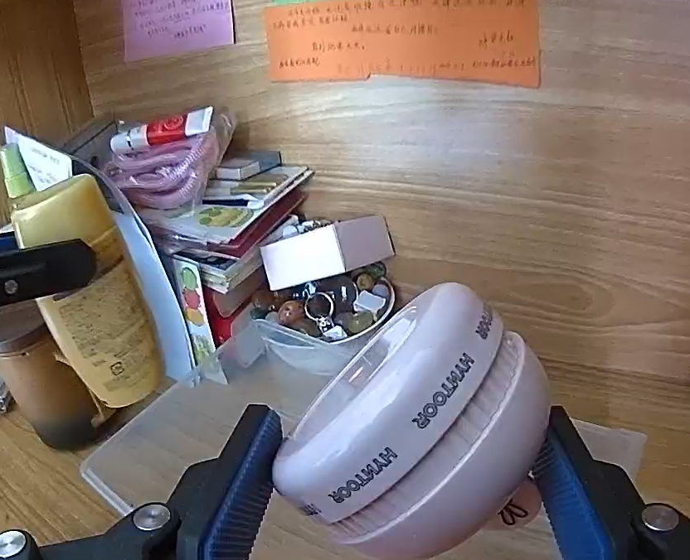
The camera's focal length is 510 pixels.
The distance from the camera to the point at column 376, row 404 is 8.5 centimetres.
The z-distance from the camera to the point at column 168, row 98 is 45.3 centimetres.
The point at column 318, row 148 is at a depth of 40.0 centimetres.
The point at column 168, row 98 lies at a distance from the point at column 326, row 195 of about 19.1 centimetres.
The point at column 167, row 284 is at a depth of 37.0 centimetres.
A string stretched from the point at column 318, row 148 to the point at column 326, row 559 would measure 29.8 centimetres.
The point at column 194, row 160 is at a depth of 36.2 centimetres.
